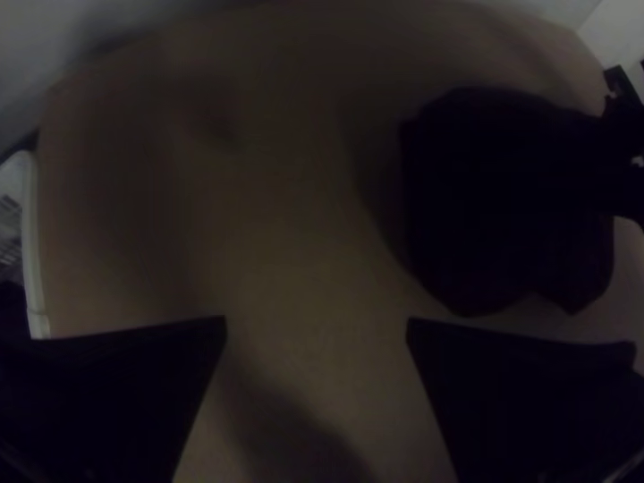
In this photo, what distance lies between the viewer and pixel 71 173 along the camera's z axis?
0.26 metres

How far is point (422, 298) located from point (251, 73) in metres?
0.30

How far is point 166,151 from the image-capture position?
10.72 inches

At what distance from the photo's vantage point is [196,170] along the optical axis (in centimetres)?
27.0

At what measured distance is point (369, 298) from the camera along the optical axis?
0.834 feet

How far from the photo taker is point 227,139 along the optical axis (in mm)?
281

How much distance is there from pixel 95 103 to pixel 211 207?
0.24 metres

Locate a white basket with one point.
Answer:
[33,242]

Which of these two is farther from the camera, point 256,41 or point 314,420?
point 256,41

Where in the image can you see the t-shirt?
[498,215]

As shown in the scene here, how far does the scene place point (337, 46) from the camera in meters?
0.33

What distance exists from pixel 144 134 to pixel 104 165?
0.06 metres

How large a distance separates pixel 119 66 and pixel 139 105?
0.336ft

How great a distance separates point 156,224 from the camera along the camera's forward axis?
0.25m

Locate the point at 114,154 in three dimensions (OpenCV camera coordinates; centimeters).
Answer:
(-22.2, -9.5, 26.7)

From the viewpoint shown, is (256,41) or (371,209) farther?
(256,41)

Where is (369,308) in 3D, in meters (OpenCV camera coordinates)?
(0.040, 0.056, 0.252)

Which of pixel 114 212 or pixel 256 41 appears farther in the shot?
pixel 256 41

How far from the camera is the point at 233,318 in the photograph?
0.24 meters
